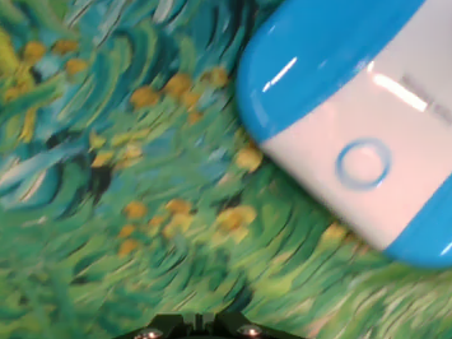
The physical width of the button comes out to 2.8 cm.
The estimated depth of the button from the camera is 30.3 cm.
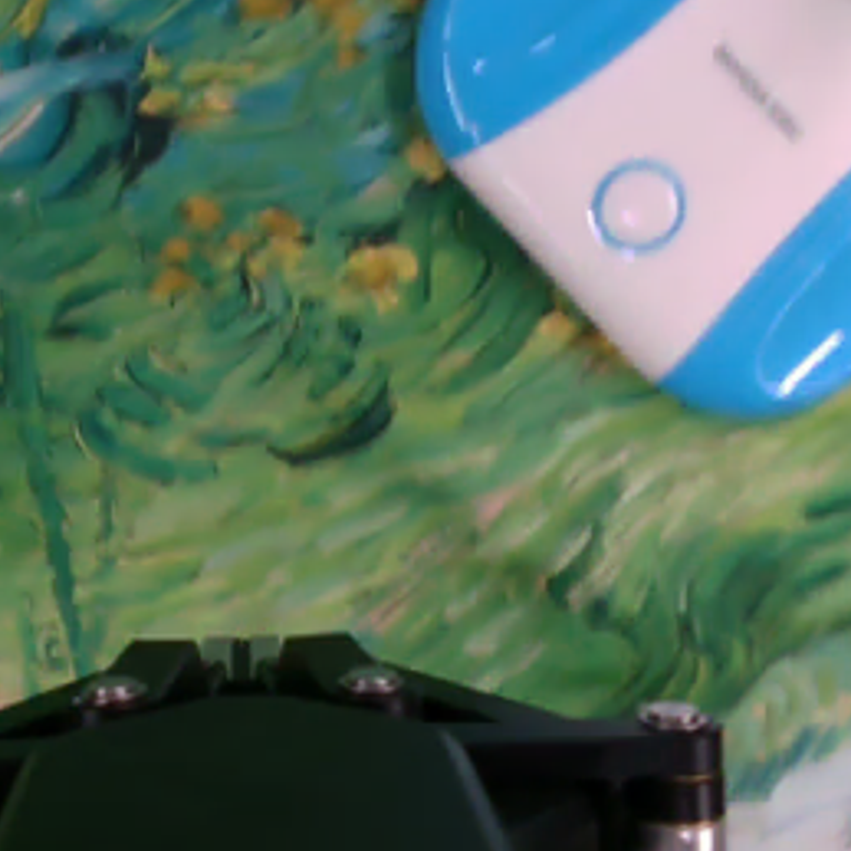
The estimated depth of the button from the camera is 43.3 cm.
